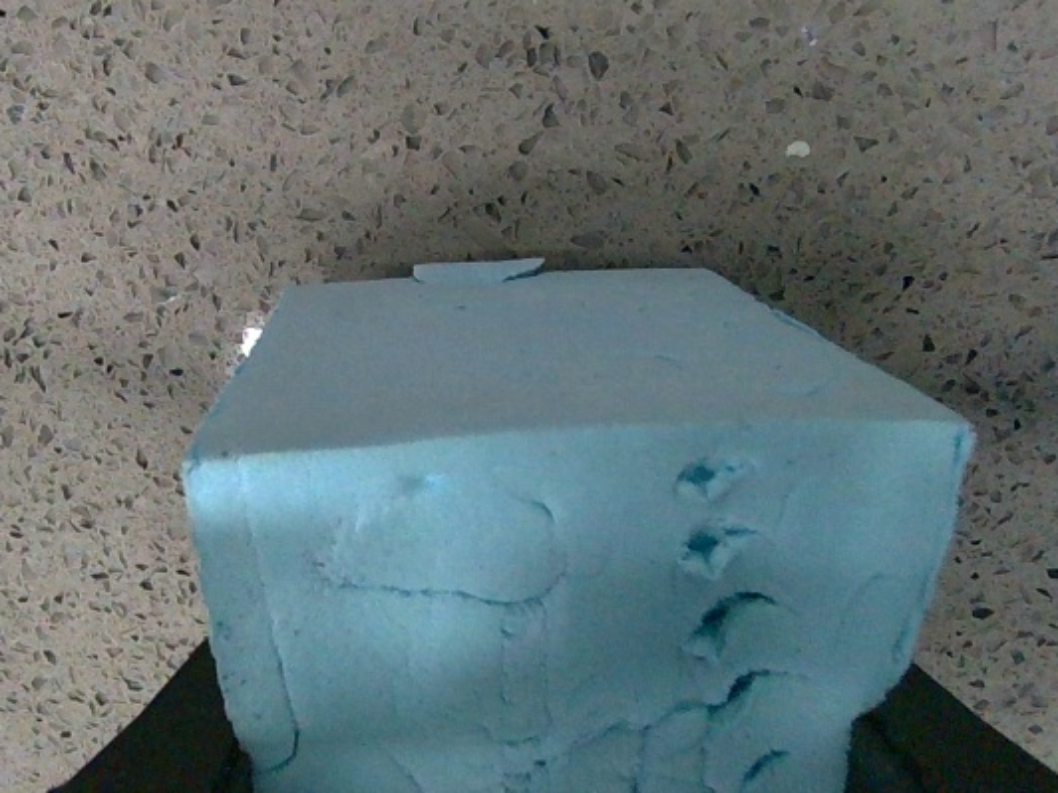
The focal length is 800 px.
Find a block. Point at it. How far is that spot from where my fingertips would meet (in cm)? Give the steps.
Where the fingertips would meet: pixel (500, 537), depth ≈ 10.0 cm
Block: pixel (577, 547), depth ≈ 6.0 cm
Forward = object depth − fingertip depth = 6.0 − 10.0 = -4.0 cm
Right of the fingertips ≈ 0.3 cm
Down from the fingertips ≈ -0.8 cm
Distance = √(forward² + right² + down²) = √((-4.0)² + 0.3² + (-0.8)²) = 4.1 cm
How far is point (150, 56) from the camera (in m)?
0.109
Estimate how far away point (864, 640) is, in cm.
6.4
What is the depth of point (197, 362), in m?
0.119
